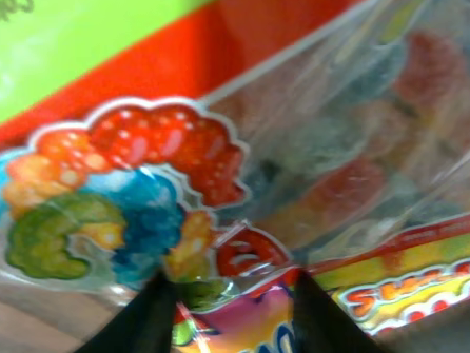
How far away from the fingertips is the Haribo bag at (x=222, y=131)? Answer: 2 inches
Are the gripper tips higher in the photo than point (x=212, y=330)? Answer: yes
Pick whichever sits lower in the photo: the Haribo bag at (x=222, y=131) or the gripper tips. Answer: the gripper tips
